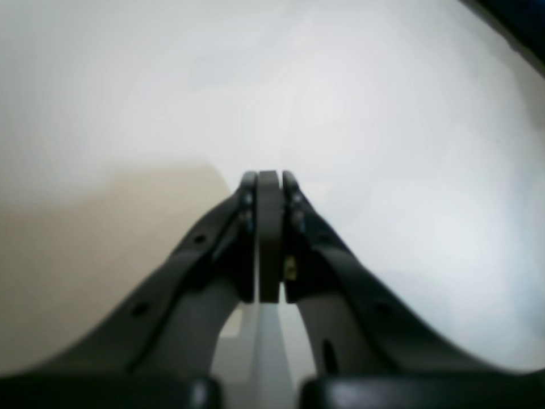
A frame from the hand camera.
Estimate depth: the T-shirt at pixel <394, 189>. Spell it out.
T-shirt not found
